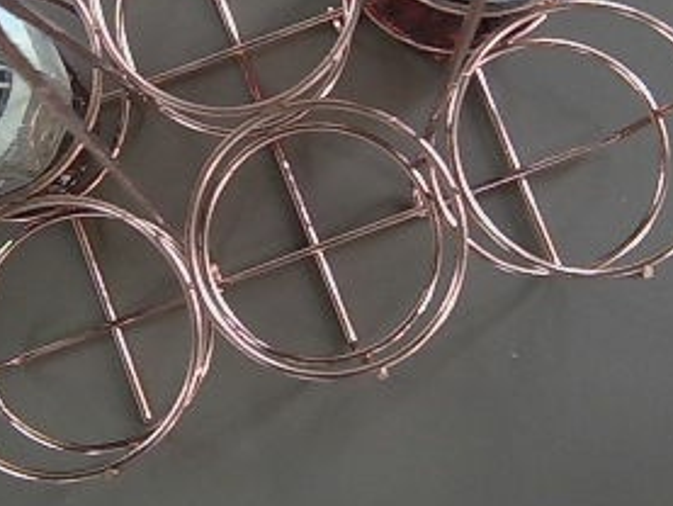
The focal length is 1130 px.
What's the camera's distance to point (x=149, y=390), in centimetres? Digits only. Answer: 45
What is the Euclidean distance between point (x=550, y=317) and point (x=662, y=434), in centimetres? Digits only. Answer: 6
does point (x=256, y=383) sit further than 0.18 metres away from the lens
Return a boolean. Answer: True
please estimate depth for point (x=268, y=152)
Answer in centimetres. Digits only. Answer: 46
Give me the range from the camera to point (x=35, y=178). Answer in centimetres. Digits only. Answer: 34
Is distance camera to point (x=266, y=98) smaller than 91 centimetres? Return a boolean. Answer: True
